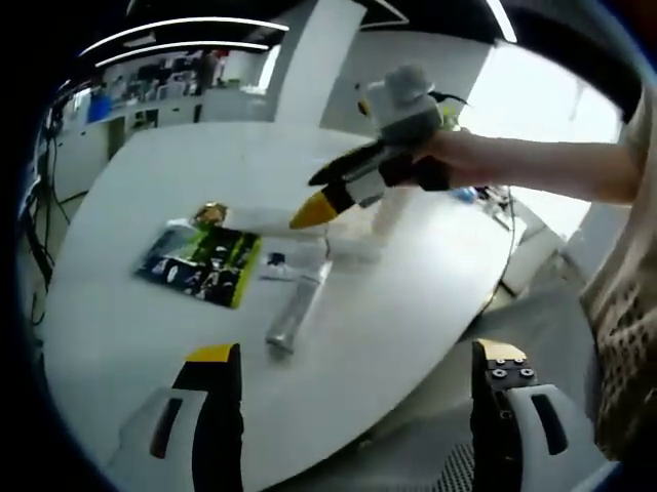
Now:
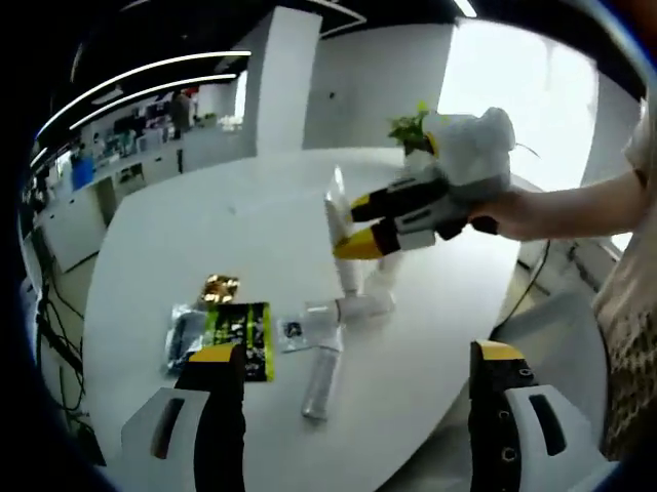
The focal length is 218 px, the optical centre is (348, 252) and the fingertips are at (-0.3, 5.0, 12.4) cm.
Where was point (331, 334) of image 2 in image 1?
[315, 269]
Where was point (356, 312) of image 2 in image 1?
[346, 251]
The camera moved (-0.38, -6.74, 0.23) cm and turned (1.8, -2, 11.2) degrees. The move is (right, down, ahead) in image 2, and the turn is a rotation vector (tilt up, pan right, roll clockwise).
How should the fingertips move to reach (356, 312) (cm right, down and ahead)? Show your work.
Same point in image 1: (346, 251)
Lens distortion: small
With the camera's turn undone = (346, 251) rotated by (-1.8, 2, -11.2) degrees = (354, 257)
Disparity in y = 257 - 312 = -55 px
Pixels from centre = 257 - 252 = 5 px
Depth = (focal length * move down - pixels from centre * move ahead) / disparity = (218 * (-6.74) - 5 * 0.23) / (-55) = (-1469.32 - 1.15) / (-55) = -1470.47 / (-55) = 26.7 cm
Right of the camera: about 1.0 cm
Down from the camera: about 7.5 cm
Offset = (right, down, depth) - fingertips = (1.0, 7.5, 26.7) - (-0.3, 5.0, 12.4) = (1.3, 2.5, 14.3) cm
Is that point where the fingertips would close? no
